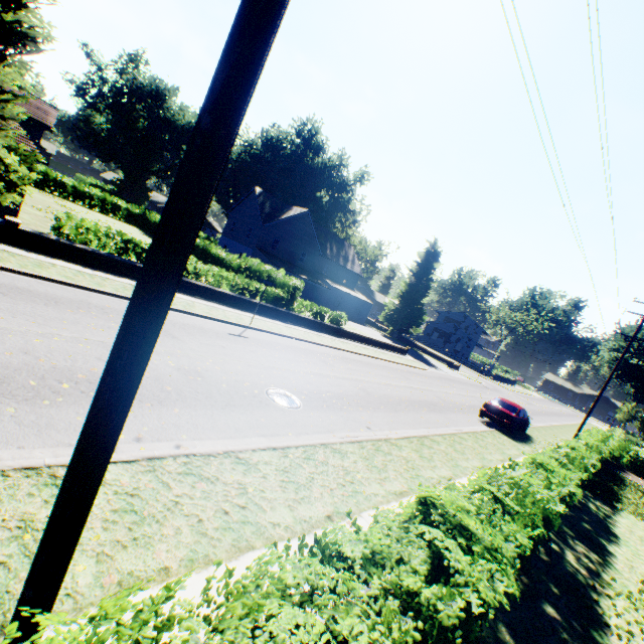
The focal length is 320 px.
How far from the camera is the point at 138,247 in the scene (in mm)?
15211

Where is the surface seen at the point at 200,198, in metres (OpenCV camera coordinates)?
(-0.68, -0.69, 1.81)

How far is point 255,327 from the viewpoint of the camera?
53.2ft

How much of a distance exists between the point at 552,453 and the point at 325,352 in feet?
36.2

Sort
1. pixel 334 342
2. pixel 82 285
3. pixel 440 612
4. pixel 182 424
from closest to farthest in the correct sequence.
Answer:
pixel 440 612 → pixel 182 424 → pixel 82 285 → pixel 334 342

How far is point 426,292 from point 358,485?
4549 centimetres

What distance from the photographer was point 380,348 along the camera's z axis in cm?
2988

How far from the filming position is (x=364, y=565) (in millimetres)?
2711

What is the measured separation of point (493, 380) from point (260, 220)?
44844 mm

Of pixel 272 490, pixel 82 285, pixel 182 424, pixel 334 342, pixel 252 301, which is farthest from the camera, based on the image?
pixel 334 342

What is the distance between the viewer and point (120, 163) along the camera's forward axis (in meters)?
66.9

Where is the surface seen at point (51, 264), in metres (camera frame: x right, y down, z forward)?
(-9.96, -2.13, 11.88)

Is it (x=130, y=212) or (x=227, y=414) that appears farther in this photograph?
(x=130, y=212)

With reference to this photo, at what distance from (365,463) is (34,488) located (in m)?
6.12

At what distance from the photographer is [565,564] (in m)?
7.50

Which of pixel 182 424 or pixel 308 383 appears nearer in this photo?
pixel 182 424

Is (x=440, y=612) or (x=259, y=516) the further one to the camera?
(x=259, y=516)

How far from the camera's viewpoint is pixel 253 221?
138 feet

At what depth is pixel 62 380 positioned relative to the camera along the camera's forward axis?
19.6ft

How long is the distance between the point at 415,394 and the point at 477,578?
15578 mm

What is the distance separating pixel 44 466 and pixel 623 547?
589 inches

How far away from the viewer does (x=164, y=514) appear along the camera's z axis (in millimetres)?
4145

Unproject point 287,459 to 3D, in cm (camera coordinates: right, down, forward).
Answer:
(-70, 277, 650)
